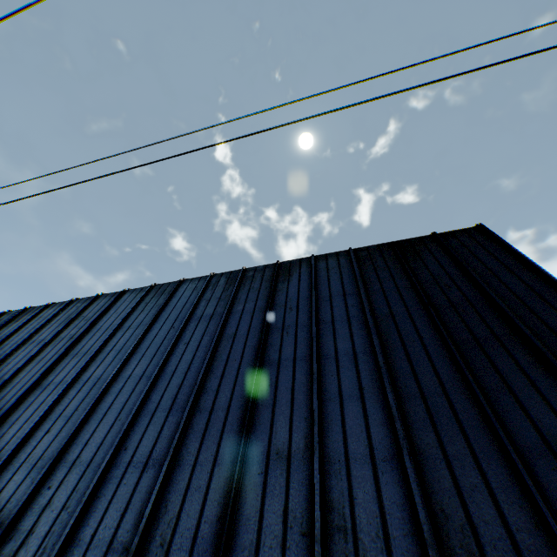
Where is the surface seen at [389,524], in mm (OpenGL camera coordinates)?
(1545, -3423, -3877)

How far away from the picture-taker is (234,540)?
4164 mm

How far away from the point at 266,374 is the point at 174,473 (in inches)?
101

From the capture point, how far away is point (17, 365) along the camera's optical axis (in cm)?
981

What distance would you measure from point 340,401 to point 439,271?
5063 millimetres

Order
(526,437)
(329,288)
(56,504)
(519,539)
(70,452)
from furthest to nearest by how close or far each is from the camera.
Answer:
(329,288), (70,452), (56,504), (526,437), (519,539)

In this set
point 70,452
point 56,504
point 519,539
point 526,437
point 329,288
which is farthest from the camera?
point 329,288

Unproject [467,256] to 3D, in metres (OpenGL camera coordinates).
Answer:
(5.72, 0.67, -8.41)

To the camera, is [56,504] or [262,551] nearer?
[262,551]

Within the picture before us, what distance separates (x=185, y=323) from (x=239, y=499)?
18.5ft

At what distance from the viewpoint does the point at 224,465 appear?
512 cm

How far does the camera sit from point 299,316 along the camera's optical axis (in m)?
8.09

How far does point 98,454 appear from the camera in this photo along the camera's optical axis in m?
5.98

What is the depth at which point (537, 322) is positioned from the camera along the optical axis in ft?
19.4

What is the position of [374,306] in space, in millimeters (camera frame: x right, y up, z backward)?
(2630, -774, -7617)

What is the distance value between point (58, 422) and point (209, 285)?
5.94m

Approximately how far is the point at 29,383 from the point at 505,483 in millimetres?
12044

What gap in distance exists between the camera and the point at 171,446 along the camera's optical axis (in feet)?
18.2

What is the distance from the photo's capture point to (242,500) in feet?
15.0

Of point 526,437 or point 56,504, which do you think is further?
point 56,504

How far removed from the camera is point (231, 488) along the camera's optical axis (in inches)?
183

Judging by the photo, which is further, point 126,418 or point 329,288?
point 329,288

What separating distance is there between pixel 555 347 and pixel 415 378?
2.68 m
